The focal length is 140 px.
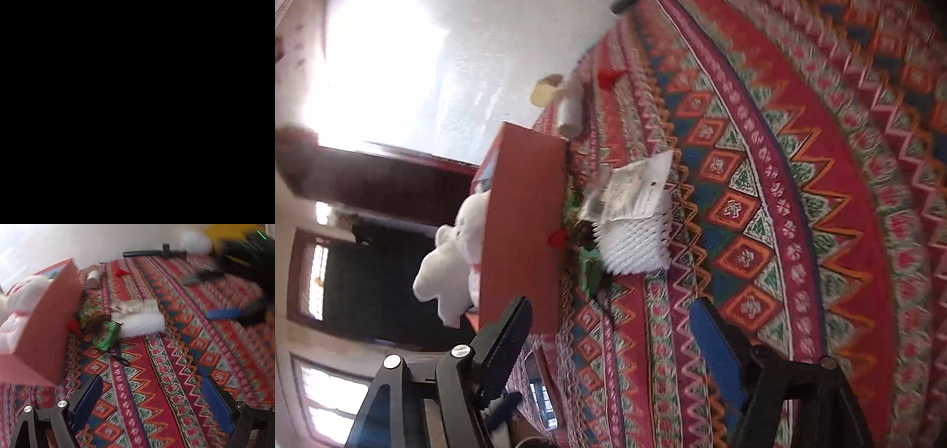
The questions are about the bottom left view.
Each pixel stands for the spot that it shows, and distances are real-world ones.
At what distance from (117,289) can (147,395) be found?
0.27 meters

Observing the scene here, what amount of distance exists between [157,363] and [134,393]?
56 millimetres

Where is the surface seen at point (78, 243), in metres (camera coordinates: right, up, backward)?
(-0.316, 0.472, -0.539)

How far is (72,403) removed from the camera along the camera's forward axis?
0.07m

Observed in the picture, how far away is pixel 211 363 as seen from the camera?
0.19 meters

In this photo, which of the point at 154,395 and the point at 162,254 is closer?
the point at 154,395

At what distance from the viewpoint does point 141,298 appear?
300 mm

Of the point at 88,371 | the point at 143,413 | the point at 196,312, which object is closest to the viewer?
the point at 143,413

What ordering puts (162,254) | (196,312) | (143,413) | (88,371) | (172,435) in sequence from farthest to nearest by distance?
1. (162,254)
2. (196,312)
3. (88,371)
4. (143,413)
5. (172,435)

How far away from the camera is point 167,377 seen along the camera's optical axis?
0.608 feet

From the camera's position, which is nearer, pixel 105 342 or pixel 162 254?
pixel 105 342

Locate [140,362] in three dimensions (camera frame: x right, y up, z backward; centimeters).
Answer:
(0.5, -4.1, -20.6)

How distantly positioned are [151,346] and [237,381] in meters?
0.15

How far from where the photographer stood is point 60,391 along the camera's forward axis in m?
0.19

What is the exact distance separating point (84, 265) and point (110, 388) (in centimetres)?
70.1

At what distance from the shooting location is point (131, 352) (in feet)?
0.72

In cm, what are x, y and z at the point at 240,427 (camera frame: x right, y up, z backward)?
(5.0, -4.6, -4.1)

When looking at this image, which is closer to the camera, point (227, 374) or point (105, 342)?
point (227, 374)

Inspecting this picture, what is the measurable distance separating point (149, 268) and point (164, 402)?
15.65 inches

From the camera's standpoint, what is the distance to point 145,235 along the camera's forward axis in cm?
57.4

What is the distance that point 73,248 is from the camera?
553 mm

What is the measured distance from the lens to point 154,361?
0.20 meters

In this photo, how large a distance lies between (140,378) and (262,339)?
258 mm
